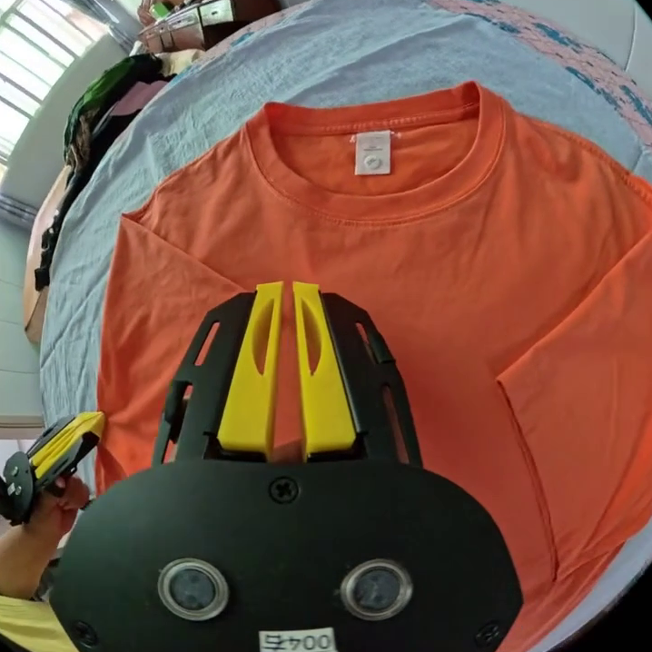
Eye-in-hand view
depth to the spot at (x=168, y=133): 9.0 inches
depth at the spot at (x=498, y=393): 4.6 inches
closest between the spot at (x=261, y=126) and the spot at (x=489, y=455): the spot at (x=489, y=455)
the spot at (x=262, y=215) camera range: 6.4 inches
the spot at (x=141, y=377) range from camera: 7.0 inches
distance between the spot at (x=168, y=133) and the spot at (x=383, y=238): 12.6 inches
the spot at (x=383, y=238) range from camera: 5.6 inches
